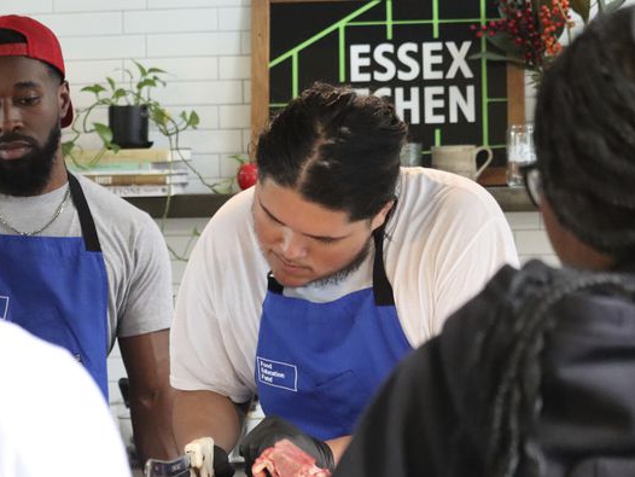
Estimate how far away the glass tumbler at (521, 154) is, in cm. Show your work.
Edges: (521, 124), (521, 186)
Physical size ≈ 20.6 cm
Size in pixels = 186 - 124 = 62 px
Focal length ≈ 1170 px
Distance = focal length * physical size / size in pixels = 1170 * 20.6 / 62 = 388.7 cm
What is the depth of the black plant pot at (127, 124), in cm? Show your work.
Edges: (130, 104), (130, 149)
Physical size ≈ 15.2 cm
Size in pixels = 149 - 104 = 45 px
Distance = focal length * physical size / size in pixels = 1170 * 15.2 / 45 = 395.2 cm
